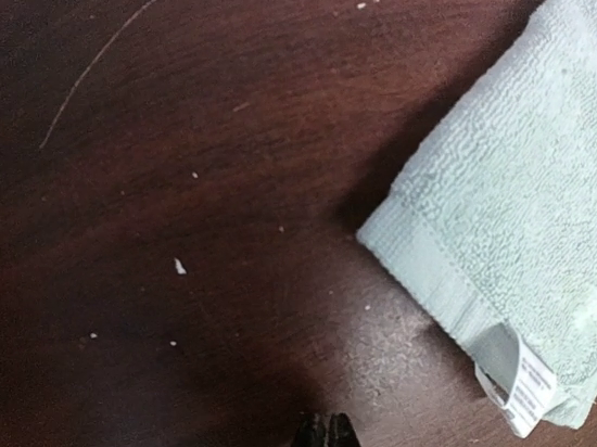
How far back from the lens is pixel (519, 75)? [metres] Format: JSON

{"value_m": 0.090}

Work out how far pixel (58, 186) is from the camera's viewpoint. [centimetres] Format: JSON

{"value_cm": 8.7}

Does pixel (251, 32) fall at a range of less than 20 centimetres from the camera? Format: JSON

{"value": true}

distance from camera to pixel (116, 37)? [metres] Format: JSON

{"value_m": 0.086}

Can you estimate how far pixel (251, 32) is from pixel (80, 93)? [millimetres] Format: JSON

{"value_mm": 50}

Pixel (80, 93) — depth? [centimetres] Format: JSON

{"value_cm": 8.6}

